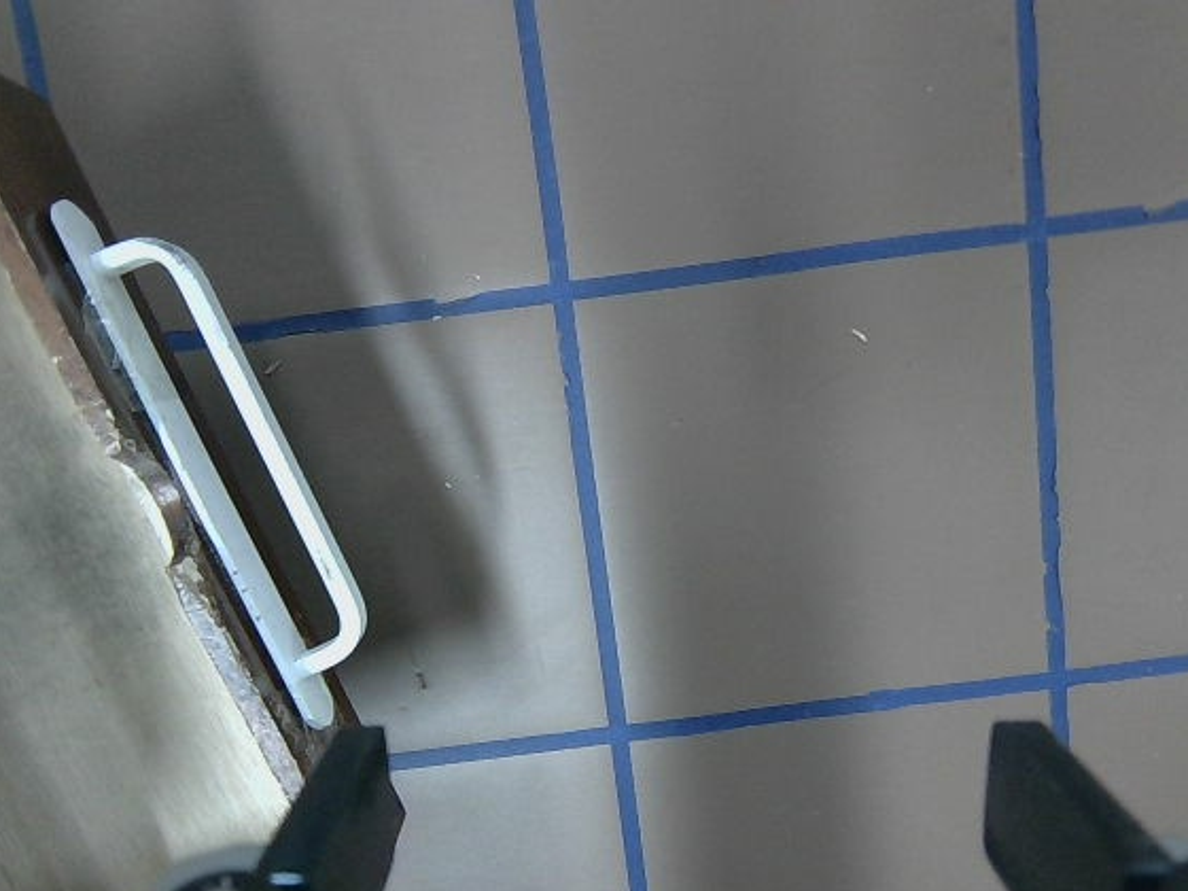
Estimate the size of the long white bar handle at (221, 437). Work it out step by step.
Real size ≈ 16.3 cm
Opposite edges: (125, 242), (333, 665)
Size in the image = √((333 - 125)² + (665 - 242)²) = 471 px
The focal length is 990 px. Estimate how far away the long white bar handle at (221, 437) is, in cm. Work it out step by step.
Depth = focal length × real size / size in the image = 990 × 16.3 / 471 = 34.3 cm
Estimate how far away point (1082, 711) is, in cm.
54.0
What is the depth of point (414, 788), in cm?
54.2
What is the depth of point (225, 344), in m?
0.348
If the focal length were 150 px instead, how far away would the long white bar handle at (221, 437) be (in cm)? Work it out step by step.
Depth = focal length × real size / size in the image = 150 × 16.3 / 471 = 5.2 cm
